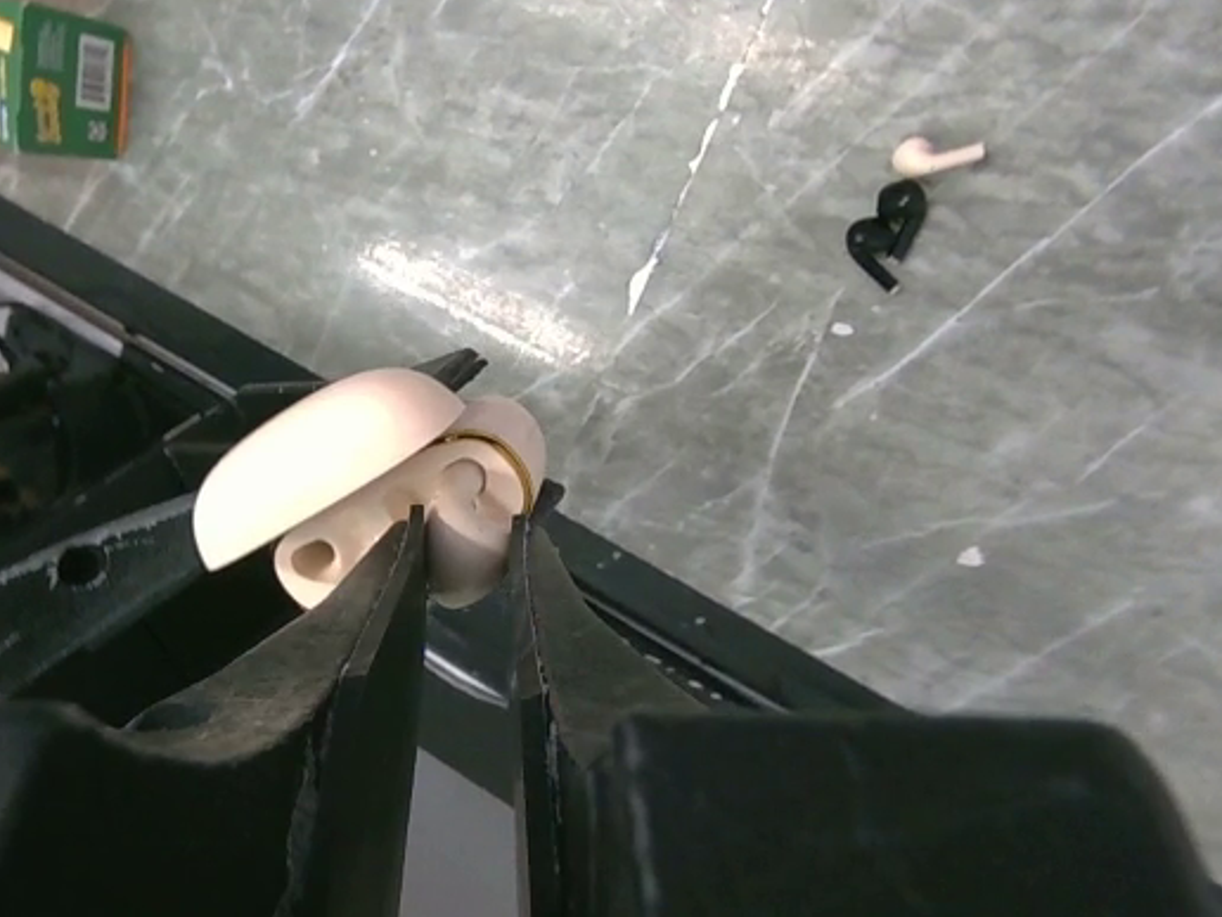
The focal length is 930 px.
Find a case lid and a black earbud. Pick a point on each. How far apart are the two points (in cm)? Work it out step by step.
Case lid: pixel (330, 460), depth ≈ 13.8 cm
Black earbud: pixel (882, 235), depth ≈ 36.3 cm
Difference across the image ≈ 19.2 cm
Depth difference = 36.3 − 13.8 = 22.5 cm
Straight-line distance = √(difference across the image² + depth difference²) = √(19.2² + 22.5²) = 29.6 cm
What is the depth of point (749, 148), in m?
0.383
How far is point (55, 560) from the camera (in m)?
0.169
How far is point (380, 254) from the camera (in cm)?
46.2
